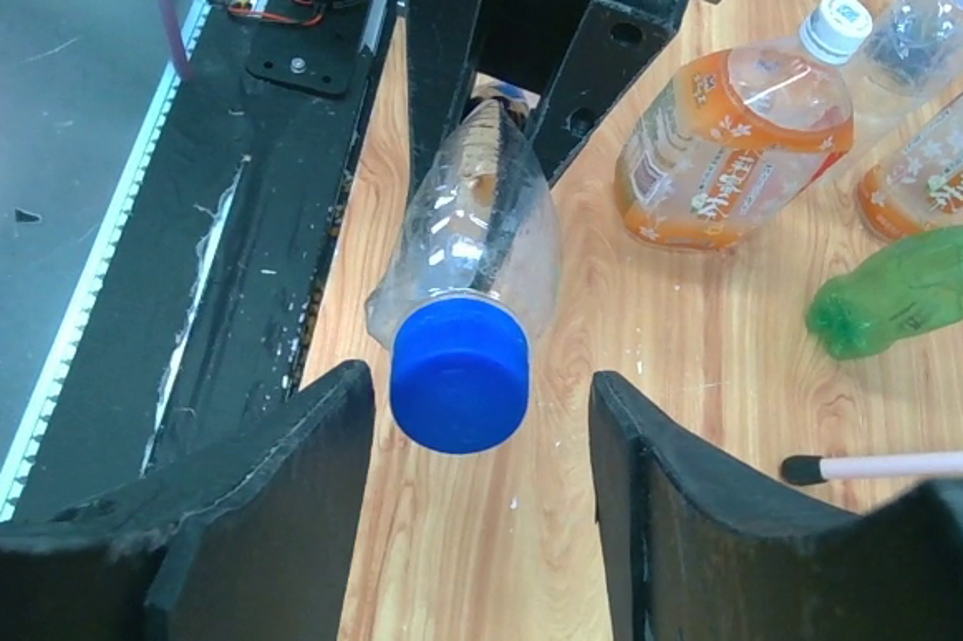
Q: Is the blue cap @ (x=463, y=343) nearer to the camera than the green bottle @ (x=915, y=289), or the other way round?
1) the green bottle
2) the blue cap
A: 2) the blue cap
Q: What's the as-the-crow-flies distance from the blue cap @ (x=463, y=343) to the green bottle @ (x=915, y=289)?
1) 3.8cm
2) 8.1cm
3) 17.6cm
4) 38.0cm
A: 4) 38.0cm
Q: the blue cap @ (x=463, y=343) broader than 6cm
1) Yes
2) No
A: 2) No
